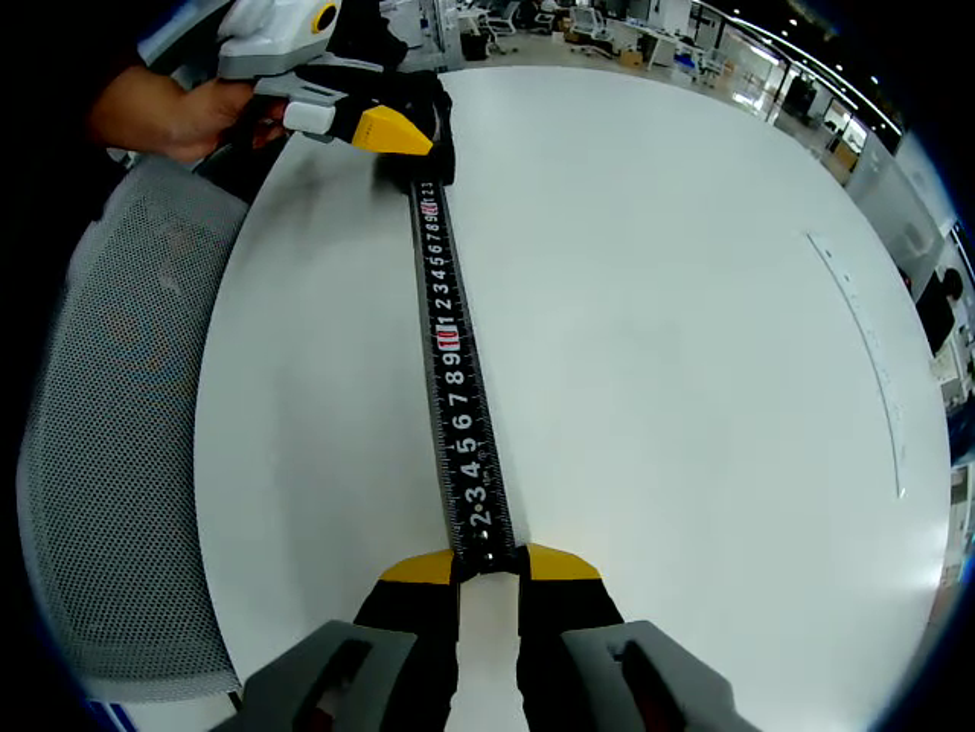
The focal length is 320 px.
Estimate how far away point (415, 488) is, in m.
0.135
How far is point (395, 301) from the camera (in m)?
0.164
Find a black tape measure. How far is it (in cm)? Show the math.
Position in the image: (473, 484)
Opposite edges: (428, 382), (481, 372)
Apparent size = √((481 − 428)² + (382 − 372)²) = 54 px
Real size ≈ 2.1 cm
Depth = focal length × real size / apparent size = 320 × 2.1 / 54 = 12.4 cm
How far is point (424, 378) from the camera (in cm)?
15.0
